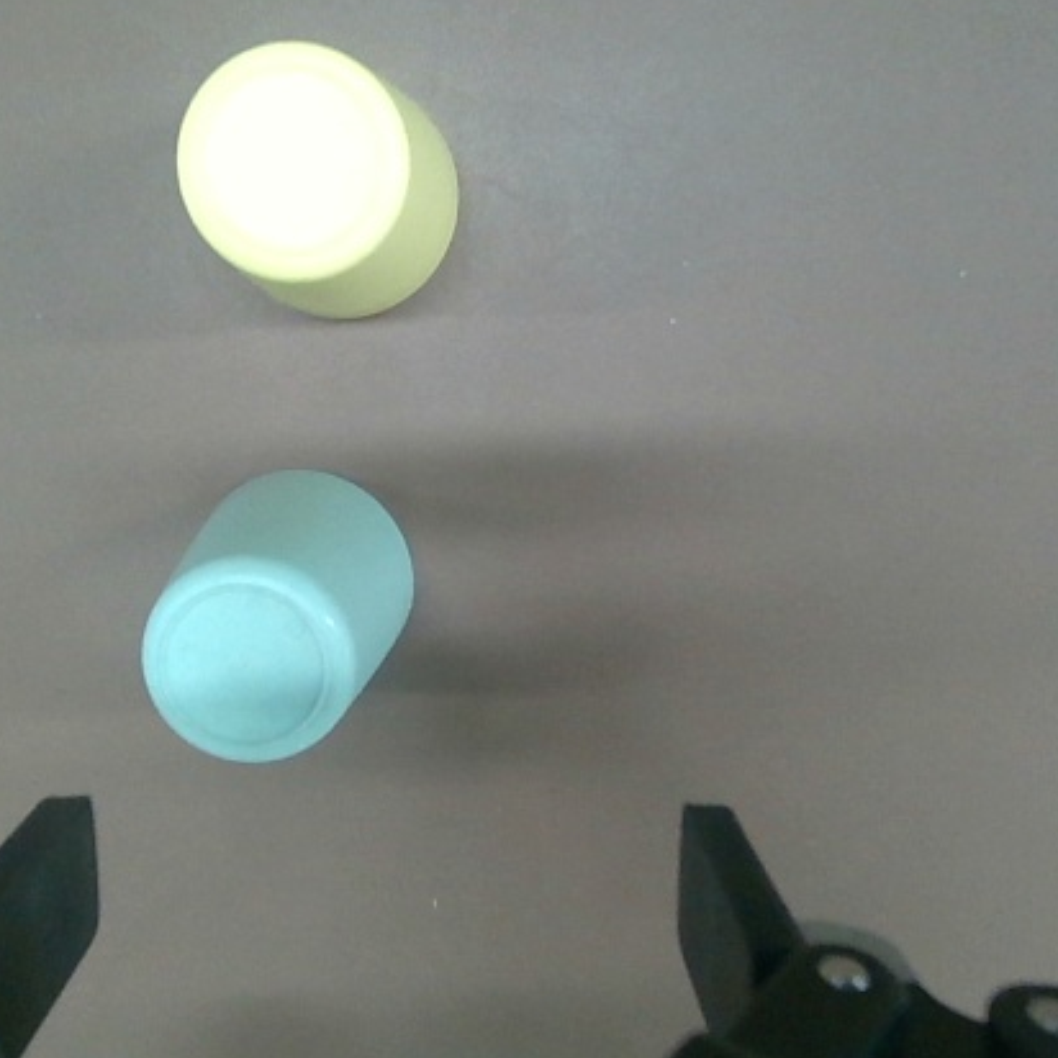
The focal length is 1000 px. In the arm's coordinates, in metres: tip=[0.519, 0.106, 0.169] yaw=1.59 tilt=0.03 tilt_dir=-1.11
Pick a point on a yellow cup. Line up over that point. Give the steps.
Yellow cup: pixel (317, 178)
Spot straight below the gripper: (440, 577)
Error right in the image ≈ -0.024 m
Error up in the image ≈ 0.118 m
Image right, in the arm's axes = (cos(yaw), sin(yaw)) = (cos(1.59), sin(1.59)) = (-0.019, 1.000)
Image up, in the arm's axes = (-sin(yaw), cos(yaw)) = (-1.000, -0.019)
Move = error right * image right + error up * image up = -0.024 * (-0.019, 1.000) + 0.118 * (-1.000, -0.019) = (-0.118, -0.026) m
Target = tip + move = (0.519, 0.106) + (-0.118, -0.026) = (0.401, 0.080) m
Distance to move = sqrt((-0.118)^2 + (-0.026)^2) = 0.121 m
Lined up already (within 0.02 m)? 0.121 >= 0.02, so no
